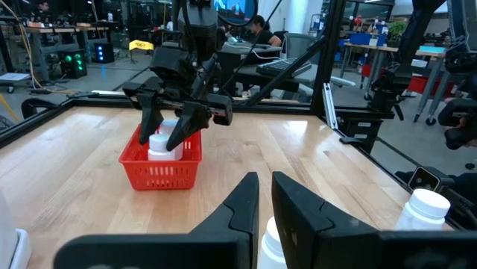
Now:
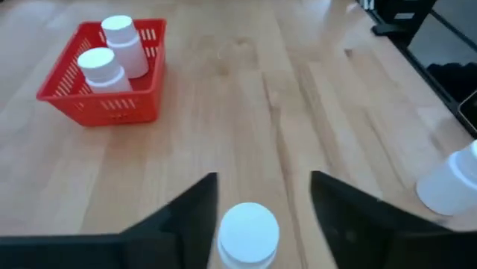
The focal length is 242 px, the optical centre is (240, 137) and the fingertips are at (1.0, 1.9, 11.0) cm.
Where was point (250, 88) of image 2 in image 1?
[259, 171]
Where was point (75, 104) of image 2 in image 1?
[140, 168]
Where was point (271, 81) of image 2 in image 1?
[274, 168]
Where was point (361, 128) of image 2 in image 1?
[345, 198]
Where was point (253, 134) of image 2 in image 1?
[266, 198]
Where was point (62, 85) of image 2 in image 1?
[131, 155]
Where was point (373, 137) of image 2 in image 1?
[355, 204]
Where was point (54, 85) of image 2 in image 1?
[128, 154]
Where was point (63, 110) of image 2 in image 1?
[128, 173]
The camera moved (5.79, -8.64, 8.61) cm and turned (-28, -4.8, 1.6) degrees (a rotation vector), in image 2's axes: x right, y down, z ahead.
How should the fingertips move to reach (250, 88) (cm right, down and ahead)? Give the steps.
Same point in image 1: (259, 171)
Lens distortion: small
With the camera's turn undone = (259, 171) rotated by (28, 4.8, -1.6) degrees = (281, 48)
Parallax in y = 48 - 88 = -40 px
Pixels from centre = 48 - 137 = -89 px
Depth = (focal length * move down - pixels from centre * move ahead) / parallax = (242 * (-8.64) - (-89) * 8.61) / (-40) = (-2090.88 - (-766.29)) / (-40) = -1324.59 / (-40) = 33.1 cm
Right of the camera = (x - centre x) * depth / focal length = (250 - 240) * 33.1 / 242 = 1.4 cm
Down from the camera = (y - centre y) * depth / focal length = (88 - 137) * 33.1 / 242 = -6.7 cm
From the fingertips = (right, down, depth) - fingertips = (1.4, -6.7, 33.1) - (1.0, 1.9, 11.0) = (0.4, -8.6, 22.1) cm
Between the fingers? no
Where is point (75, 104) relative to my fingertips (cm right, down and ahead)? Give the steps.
Same point in image 1: (140, 168)
Lens distortion: small
With the camera's turn undone = (140, 168) rotated by (28, 4.8, -1.6) degrees = (158, 49)
Parallax in x = 158 - 75 = 83 px
Pixels from centre = 158 - 240 = -82 px
Depth = (focal length * move right - pixels from centre * move ahead) / parallax = (242 * 5.79 - (-82) * 8.61) / 83 = (1401.18 - (-706.02)) / 83 = 2107.2 / 83 = 25.4 cm
Right of the camera ≈ -17.5 cm
Down from the camera ≈ -3.4 cm
From the fingertips = (right, down, depth) - fingertips = (-17.5, -3.4, 25.4) - (1.0, 1.9, 11.0) = (-18.5, -5.3, 14.4) cm
Between the fingers? no
